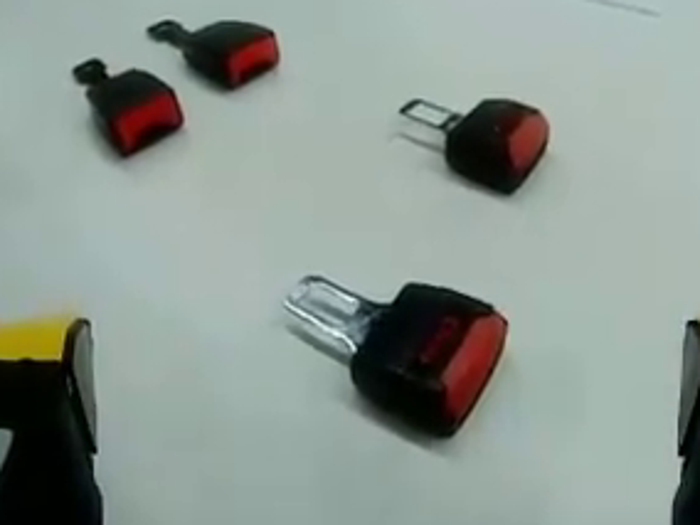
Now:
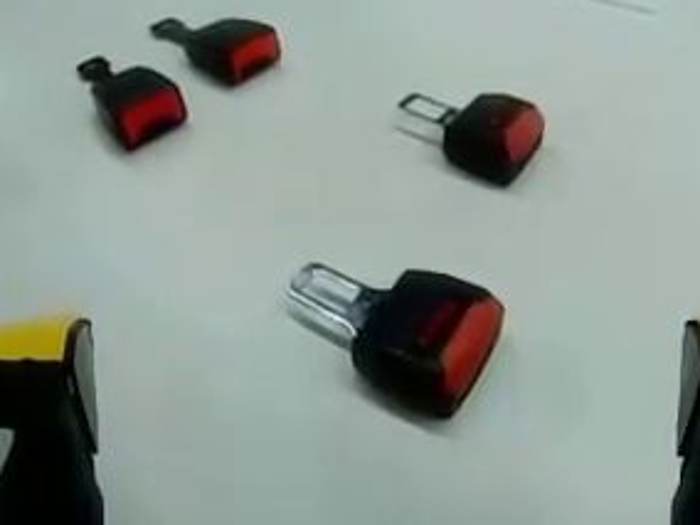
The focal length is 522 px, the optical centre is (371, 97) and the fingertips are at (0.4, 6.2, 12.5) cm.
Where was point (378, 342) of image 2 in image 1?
[378, 359]
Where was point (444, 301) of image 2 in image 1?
[447, 319]
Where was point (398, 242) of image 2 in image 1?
[397, 250]
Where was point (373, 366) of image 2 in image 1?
[373, 383]
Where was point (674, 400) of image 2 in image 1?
[675, 402]
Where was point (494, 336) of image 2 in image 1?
[496, 354]
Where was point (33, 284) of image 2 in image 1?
[29, 285]
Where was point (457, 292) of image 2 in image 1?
[459, 307]
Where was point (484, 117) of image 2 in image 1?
[487, 123]
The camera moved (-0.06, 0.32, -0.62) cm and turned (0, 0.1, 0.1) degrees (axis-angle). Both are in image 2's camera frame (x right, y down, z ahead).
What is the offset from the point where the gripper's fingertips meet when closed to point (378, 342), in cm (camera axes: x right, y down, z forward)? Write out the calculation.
Same point in image 1: (378, 359)
Lens distortion: too large to triangulate
Estimated depth ≈ 18.2 cm
Right of the camera ≈ 0.3 cm
Down from the camera ≈ 9.3 cm
From the fingertips = (right, down, depth) - fingertips = (0.3, 9.3, 18.2) - (0.4, 6.2, 12.5) = (-0.1, 3.1, 5.7) cm
Would the fingertips close on that exact spot? no
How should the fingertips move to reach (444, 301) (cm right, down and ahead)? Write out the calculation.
Same point in image 1: (447, 319)
Lens distortion: too large to triangulate
Estimated depth ≈ 19.0 cm
Right of the camera ≈ 2.9 cm
Down from the camera ≈ 8.0 cm
From the fingertips = (right, down, depth) - fingertips = (2.9, 8.0, 19.0) - (0.4, 6.2, 12.5) = (2.5, 1.8, 6.5) cm
Would the fingertips close on that exact spot? no
